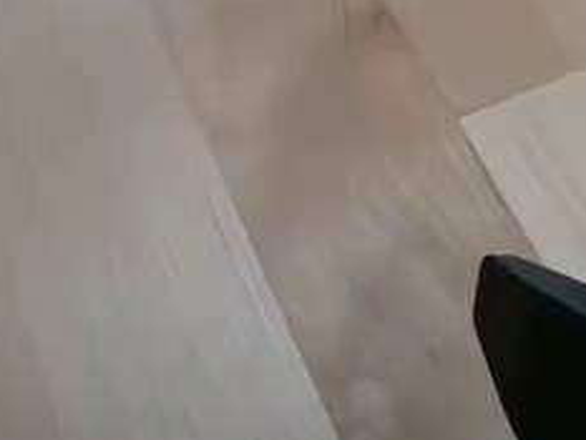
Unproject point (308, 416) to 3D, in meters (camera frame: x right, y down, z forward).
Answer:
(0.002, 0.035, 0.151)

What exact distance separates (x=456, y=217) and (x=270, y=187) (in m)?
0.036

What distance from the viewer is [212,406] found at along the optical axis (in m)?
0.150

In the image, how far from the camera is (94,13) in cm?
18.1

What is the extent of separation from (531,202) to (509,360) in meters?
0.068

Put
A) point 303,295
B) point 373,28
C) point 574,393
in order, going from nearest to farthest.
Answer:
1. point 574,393
2. point 303,295
3. point 373,28

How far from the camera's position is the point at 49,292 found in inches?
6.15

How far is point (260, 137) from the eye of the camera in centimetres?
17.1

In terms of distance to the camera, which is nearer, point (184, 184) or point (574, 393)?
point (574, 393)

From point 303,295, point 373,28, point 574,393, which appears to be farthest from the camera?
point 373,28

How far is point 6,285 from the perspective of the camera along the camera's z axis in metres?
0.156

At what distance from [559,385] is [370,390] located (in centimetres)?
6.0

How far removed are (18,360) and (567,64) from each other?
0.414ft

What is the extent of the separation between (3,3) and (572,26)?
12.6cm

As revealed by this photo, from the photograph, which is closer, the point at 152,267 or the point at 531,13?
the point at 152,267

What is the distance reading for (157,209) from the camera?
16.4 centimetres

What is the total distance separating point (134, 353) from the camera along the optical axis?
0.153 m

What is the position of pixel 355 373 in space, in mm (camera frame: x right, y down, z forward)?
(11, 27, 154)

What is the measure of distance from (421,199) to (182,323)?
52 mm

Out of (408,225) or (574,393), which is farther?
(408,225)

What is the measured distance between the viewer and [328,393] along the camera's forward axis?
15.2cm

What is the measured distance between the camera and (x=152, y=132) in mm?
170

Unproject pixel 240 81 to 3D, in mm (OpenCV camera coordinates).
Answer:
(-12, -30, 176)
